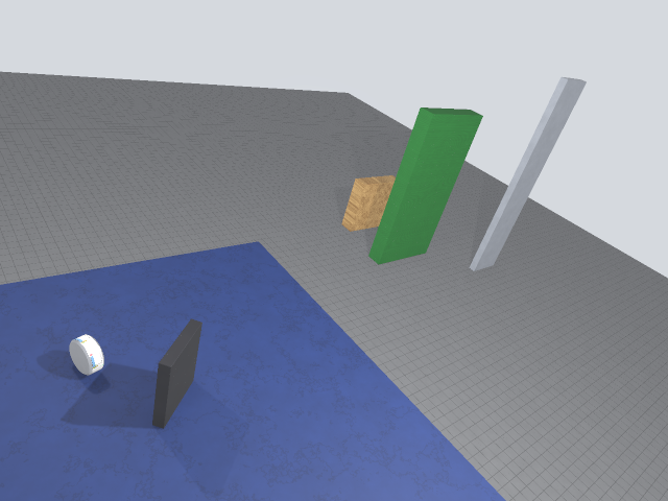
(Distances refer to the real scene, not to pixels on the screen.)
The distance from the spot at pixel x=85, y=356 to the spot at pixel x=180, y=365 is 9.0 inches.
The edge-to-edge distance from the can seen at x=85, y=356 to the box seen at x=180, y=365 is 6.2 inches.
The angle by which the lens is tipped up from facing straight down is 60°.
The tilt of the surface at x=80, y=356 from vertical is 1°.
